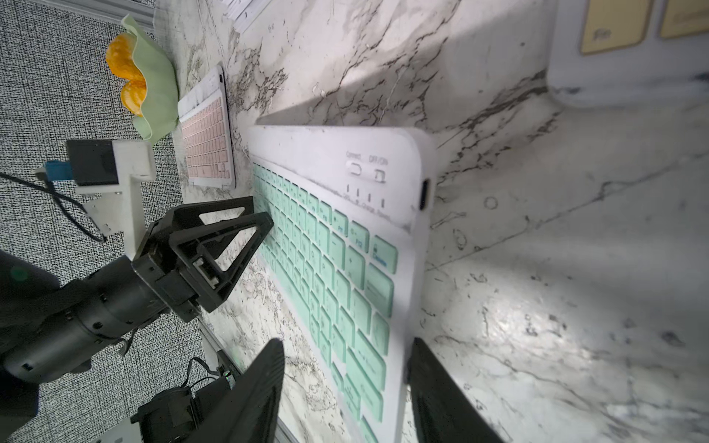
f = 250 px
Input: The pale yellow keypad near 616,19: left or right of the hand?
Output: right
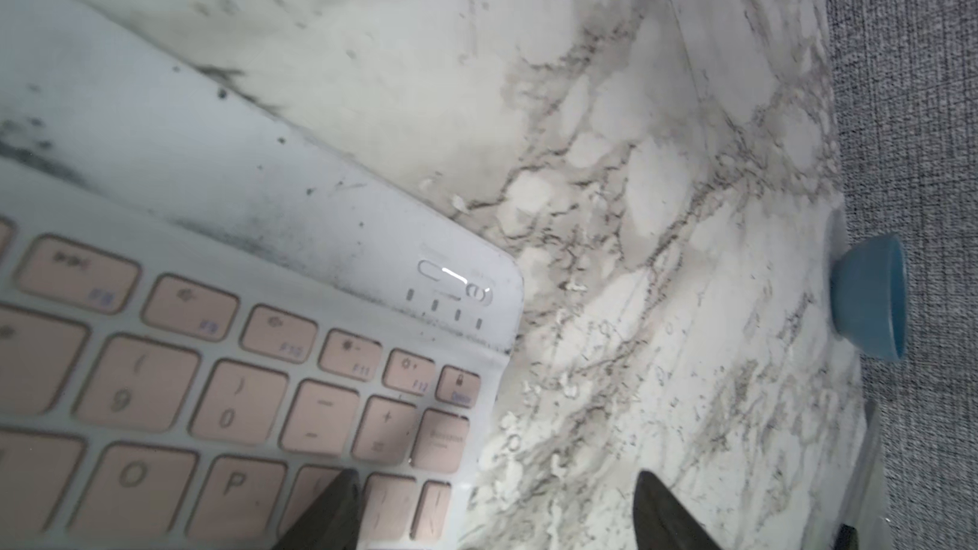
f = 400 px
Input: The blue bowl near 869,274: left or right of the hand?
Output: right
